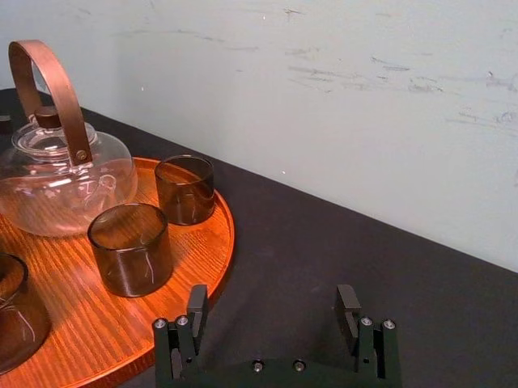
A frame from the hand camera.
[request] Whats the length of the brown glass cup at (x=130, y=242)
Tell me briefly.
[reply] Roughly 8.7 cm.
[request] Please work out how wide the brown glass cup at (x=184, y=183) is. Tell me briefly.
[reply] Maybe 6.4 cm.
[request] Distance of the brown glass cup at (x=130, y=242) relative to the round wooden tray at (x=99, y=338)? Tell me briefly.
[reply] About 9.7 cm.
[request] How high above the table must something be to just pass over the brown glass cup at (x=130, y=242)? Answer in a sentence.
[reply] Its top is 6.3 cm up.
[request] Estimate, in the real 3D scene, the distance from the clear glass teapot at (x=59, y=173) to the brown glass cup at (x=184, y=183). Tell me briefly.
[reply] Best guess: 12.0 cm.
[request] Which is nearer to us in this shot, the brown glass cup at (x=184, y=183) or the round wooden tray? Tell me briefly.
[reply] Closer: the round wooden tray
